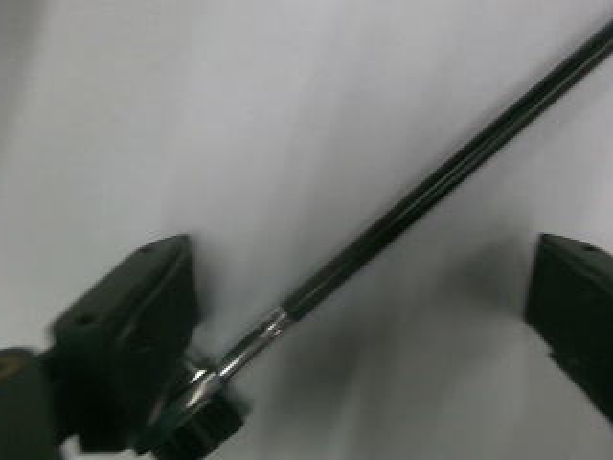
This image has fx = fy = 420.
* **3D distance between the thin black-handled brush near (x=453, y=167) and the spot at pixel (x=313, y=265):** 3.9 centimeters
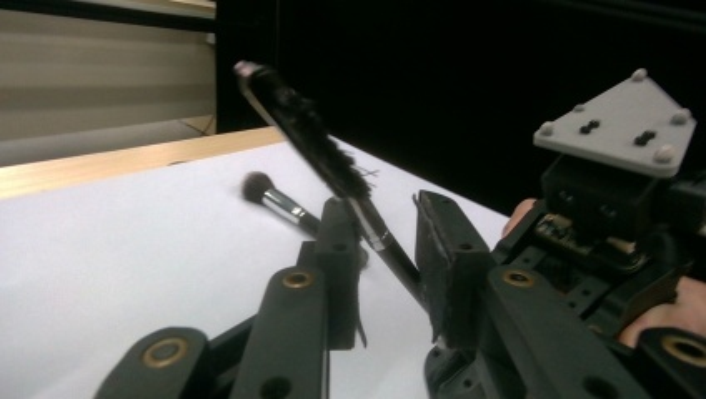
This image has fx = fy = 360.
* **3D distance between the spot at pixel (x=208, y=334) and the spot at pixel (x=613, y=77):** 91.9 centimeters
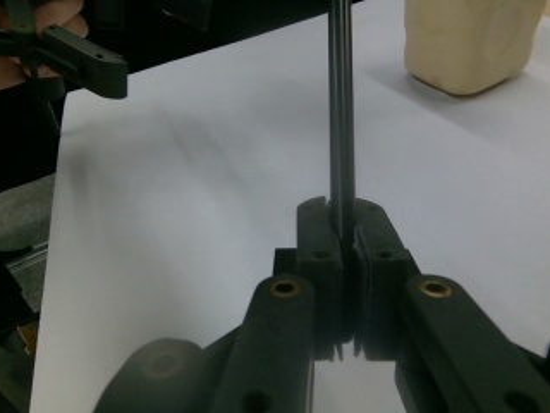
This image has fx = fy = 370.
* **3D distance between the spot at pixel (x=109, y=126) and the spot at pixel (x=241, y=314):** 27.5 centimeters
